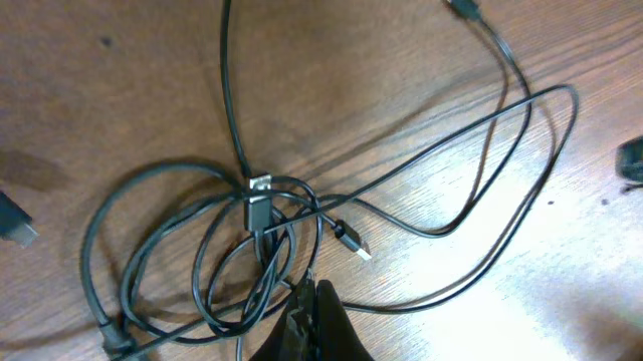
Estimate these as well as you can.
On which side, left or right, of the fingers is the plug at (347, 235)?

right

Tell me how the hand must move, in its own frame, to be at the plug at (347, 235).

0.6 inches right, 1.7 inches down, 3.6 inches forward.

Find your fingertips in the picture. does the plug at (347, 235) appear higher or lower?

Higher.

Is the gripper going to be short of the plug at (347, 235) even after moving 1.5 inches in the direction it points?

Yes.

